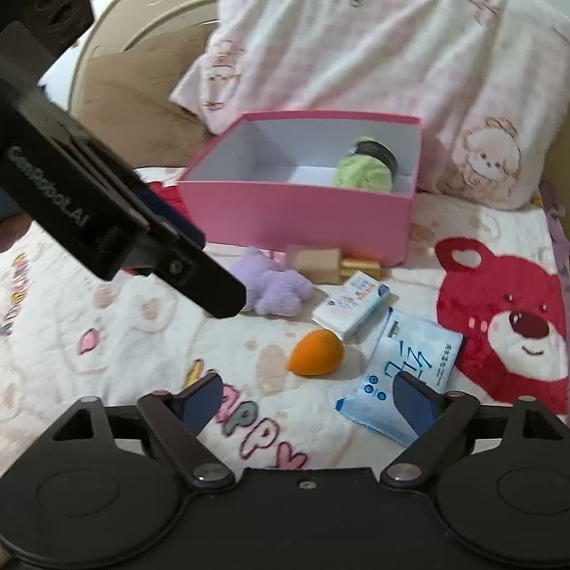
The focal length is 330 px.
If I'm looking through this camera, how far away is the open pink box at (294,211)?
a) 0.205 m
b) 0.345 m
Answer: b
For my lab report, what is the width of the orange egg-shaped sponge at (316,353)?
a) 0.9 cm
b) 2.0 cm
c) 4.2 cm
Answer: c
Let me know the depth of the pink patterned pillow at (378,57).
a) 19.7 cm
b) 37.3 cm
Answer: b
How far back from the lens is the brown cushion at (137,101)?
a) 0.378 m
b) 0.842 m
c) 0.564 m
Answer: c
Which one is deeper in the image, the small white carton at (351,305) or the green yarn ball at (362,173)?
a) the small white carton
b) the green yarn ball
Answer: b
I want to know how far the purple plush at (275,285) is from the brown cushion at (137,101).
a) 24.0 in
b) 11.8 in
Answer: a
